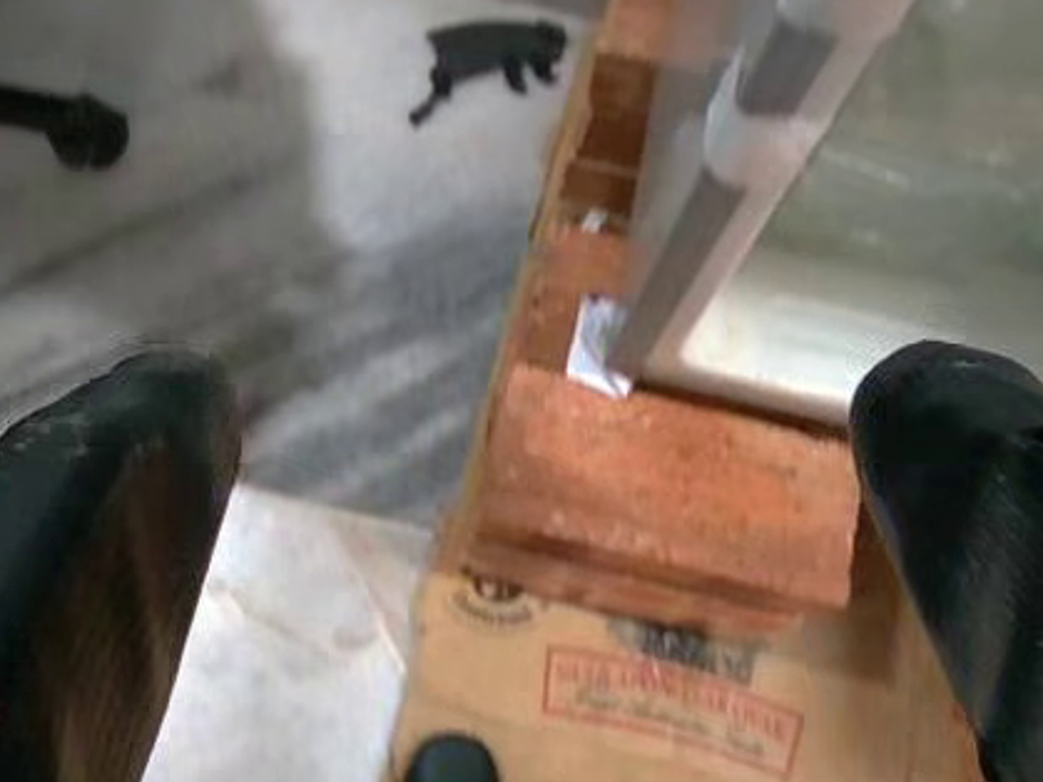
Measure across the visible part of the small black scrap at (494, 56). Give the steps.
True size ≈ 12.4 cm
Edge pixels: (430, 76), (566, 34)
Size in pixels = √((566 - 430)² + (76 - 34)²) = 142 px
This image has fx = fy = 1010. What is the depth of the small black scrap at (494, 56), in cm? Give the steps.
Depth = focal length × true size / size in pixels = 1010 × 12.4 / 142 = 88.2 cm
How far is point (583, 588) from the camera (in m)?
0.64
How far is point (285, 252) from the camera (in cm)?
79.8
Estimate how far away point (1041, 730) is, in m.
0.07
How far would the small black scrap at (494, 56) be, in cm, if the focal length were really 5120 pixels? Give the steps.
Depth = focal length × true size / size in pixels = 5120 × 12.4 / 142 = 447.1 cm
